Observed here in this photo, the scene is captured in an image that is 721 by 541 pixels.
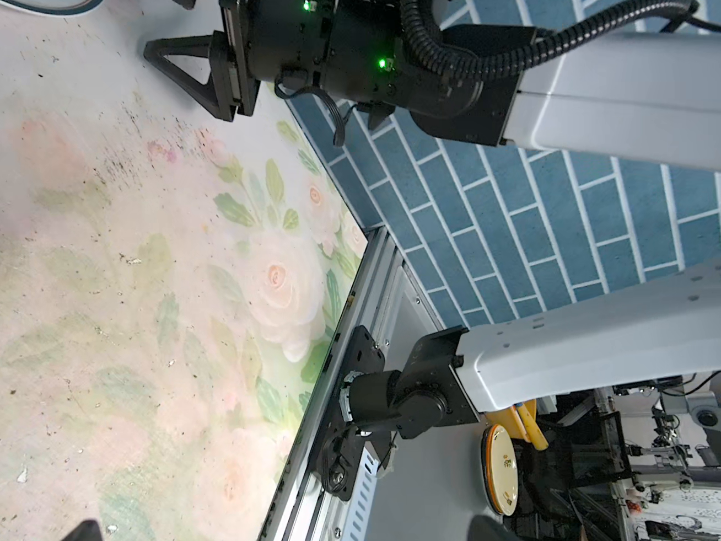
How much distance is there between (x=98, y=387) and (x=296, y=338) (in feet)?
0.707

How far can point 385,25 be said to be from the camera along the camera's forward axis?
0.265 m

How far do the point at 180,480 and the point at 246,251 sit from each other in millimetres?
208

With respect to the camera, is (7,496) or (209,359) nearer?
(7,496)

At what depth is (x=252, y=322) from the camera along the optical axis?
351mm

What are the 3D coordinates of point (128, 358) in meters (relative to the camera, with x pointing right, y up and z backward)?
(-0.167, -0.059, -0.235)

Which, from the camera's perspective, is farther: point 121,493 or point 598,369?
point 598,369

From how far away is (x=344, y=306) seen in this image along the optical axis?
501mm

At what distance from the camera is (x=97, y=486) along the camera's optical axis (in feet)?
0.638

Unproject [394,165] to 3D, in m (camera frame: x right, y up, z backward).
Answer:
(0.043, 0.145, -0.614)

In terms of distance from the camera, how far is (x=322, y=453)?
14.48 inches

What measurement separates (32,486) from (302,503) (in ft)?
0.787

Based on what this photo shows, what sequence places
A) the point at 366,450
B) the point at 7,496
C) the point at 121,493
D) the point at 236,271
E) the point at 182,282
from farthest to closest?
the point at 366,450
the point at 236,271
the point at 182,282
the point at 121,493
the point at 7,496

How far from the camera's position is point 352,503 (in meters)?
0.404

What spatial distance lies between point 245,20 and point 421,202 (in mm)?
427

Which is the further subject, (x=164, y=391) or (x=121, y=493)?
(x=164, y=391)

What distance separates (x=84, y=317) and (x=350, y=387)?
29.0 cm

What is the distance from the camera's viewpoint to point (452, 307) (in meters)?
0.754

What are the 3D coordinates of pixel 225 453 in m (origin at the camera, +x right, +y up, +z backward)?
(-0.113, -0.145, -0.283)

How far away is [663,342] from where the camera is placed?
284mm

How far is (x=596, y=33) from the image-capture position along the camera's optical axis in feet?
0.777

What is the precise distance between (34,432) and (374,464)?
380 millimetres

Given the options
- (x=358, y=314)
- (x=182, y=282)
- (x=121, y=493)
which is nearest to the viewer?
(x=121, y=493)
